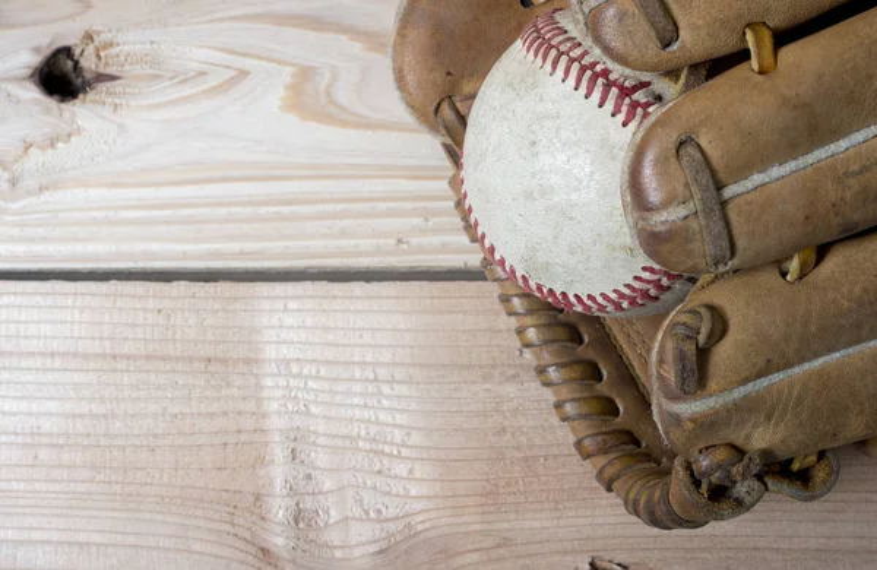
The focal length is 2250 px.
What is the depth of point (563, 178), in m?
0.50
